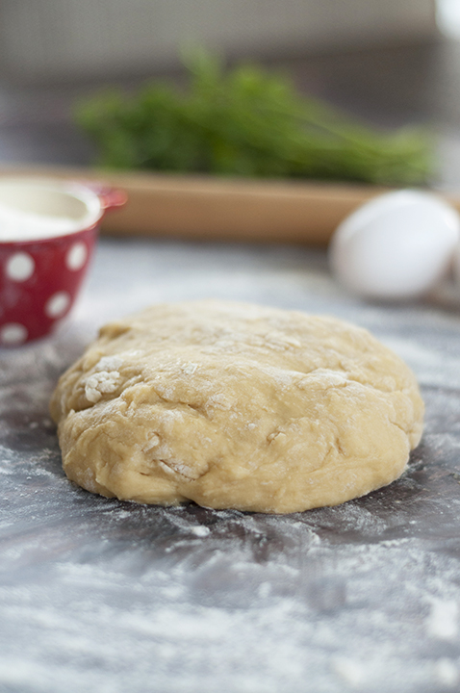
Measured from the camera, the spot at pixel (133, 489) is 40.8 cm away.
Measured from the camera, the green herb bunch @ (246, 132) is 67.7 cm away.
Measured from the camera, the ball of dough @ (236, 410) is 41.4 cm away.
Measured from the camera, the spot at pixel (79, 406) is 43.7 cm away.
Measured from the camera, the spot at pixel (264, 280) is 61.0 cm away.
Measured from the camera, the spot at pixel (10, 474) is 43.3 cm away.
